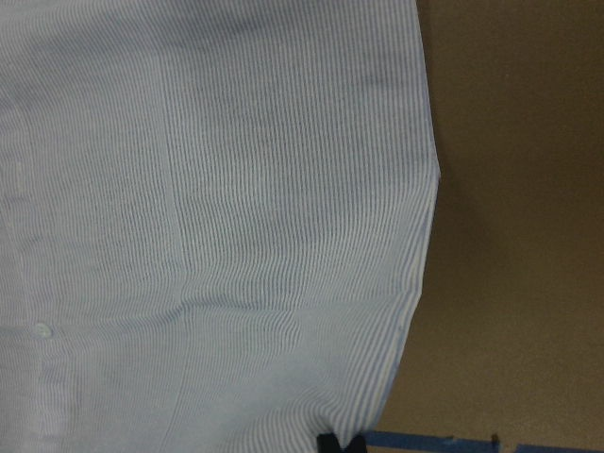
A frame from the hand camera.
(1) For this photo, is the surface at 571,163 or the surface at 142,58 closer to the camera?
Solution: The surface at 571,163
(2) Estimate how far from the lens the surface at 13,172 is. I need it in cm.
Solution: Roughly 29.0 cm
(3) Can you tell how far the surface at 294,261 is from the camera in cm?
Solution: Roughly 25.3 cm
(4) Which one is more in the foreground, the surface at 18,243 or the surface at 344,155?
Solution: The surface at 344,155
(5) Checking: how far is the surface at 142,58 from the surface at 344,155 in cm?
Solution: Roughly 13.2 cm
